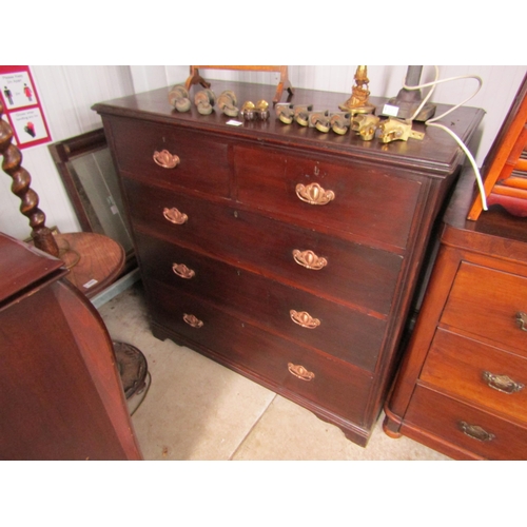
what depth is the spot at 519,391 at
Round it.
Roughly 1.5 meters from the viewpoint.
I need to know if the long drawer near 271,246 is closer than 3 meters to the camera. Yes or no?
yes
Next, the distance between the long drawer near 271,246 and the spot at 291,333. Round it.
approx 0.4 meters
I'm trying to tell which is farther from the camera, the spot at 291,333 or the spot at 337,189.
Looks like the spot at 291,333.
